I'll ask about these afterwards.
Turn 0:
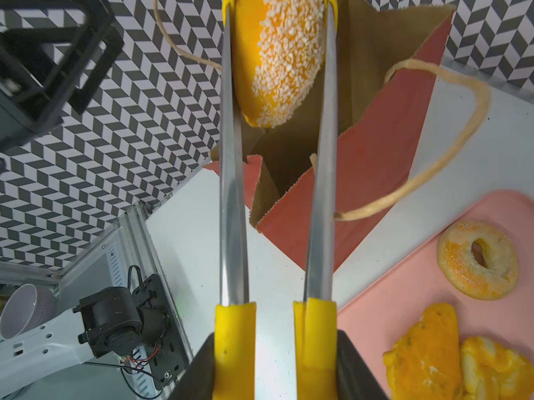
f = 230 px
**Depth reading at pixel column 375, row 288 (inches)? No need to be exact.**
14

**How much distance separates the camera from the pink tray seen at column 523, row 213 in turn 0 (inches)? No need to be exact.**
13

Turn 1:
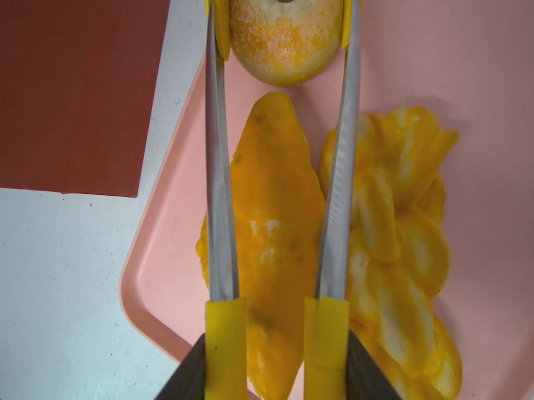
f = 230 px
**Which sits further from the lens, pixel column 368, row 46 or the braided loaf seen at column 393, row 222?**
pixel column 368, row 46

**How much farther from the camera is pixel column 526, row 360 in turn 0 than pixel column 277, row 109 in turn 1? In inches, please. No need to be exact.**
5

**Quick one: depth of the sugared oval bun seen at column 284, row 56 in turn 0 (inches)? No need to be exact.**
4

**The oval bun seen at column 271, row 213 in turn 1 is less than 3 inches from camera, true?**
no

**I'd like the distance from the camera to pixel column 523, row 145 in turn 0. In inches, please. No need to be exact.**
15

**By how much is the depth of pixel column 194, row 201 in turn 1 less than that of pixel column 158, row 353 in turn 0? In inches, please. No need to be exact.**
9

